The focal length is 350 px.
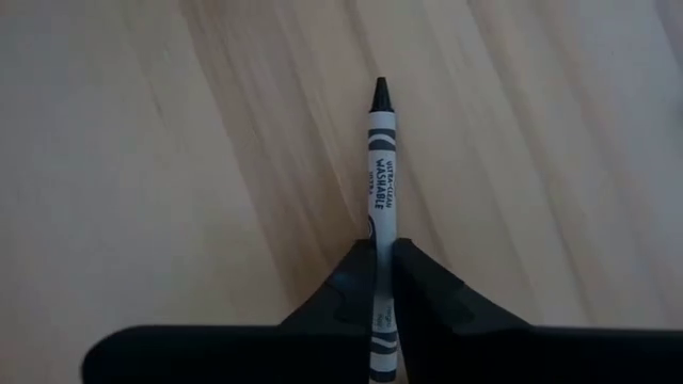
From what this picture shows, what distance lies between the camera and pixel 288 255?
109mm

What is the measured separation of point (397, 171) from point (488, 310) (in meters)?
0.06

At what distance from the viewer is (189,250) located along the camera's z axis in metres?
0.11

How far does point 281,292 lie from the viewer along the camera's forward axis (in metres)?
0.11

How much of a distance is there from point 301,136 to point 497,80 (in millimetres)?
65

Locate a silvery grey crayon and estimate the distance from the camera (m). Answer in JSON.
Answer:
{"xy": [381, 192], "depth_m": 0.102}

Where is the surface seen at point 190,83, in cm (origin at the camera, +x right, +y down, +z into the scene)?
(-5.0, -3.5, 11.1)

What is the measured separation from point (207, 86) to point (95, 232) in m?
0.06

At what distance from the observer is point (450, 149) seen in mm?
110

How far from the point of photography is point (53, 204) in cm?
11.0

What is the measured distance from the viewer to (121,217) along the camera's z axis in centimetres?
10.9

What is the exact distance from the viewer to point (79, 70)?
0.364ft

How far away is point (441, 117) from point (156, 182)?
9.3 centimetres

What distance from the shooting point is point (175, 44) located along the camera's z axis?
0.11m

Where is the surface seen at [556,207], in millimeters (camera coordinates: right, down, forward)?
(67, 5, 109)
